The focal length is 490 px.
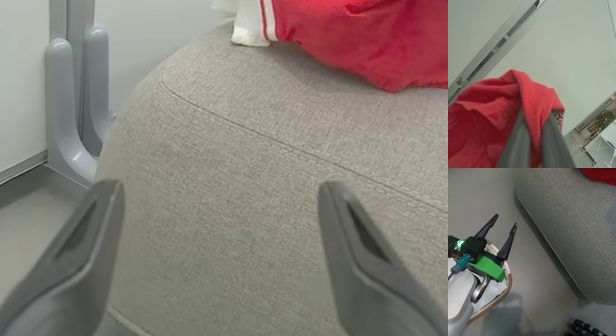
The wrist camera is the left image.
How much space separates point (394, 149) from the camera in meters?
0.319

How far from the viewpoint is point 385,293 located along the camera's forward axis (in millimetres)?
80

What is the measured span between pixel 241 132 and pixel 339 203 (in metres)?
0.236

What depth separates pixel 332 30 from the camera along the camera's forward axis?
0.328 meters

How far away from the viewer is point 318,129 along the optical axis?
1.077 feet

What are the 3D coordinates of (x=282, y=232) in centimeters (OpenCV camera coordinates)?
(3.9, 4.2, 31.9)

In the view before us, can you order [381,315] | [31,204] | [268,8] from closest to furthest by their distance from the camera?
1. [381,315]
2. [268,8]
3. [31,204]

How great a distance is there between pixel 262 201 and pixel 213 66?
0.117 metres

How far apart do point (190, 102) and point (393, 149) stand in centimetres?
14.2

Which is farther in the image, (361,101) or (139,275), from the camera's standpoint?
(139,275)

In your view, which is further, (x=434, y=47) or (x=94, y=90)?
(x=94, y=90)

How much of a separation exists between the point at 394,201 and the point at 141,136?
0.183m

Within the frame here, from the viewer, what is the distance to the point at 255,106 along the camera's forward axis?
0.342 m

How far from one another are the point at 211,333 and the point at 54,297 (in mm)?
320

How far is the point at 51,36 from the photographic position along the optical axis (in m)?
0.592

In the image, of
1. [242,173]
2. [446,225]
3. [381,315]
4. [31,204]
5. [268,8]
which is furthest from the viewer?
[31,204]

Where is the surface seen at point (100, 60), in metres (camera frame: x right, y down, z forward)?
(-0.171, -0.151, 0.675)

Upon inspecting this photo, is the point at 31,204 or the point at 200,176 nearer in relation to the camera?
the point at 200,176

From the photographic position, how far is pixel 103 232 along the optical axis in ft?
0.297

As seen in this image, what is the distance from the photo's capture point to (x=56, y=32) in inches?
23.53

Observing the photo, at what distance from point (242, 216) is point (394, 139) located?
111 mm

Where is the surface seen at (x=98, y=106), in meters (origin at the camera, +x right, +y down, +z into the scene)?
(-0.182, -0.089, 0.706)

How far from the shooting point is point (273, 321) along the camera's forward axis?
0.341m
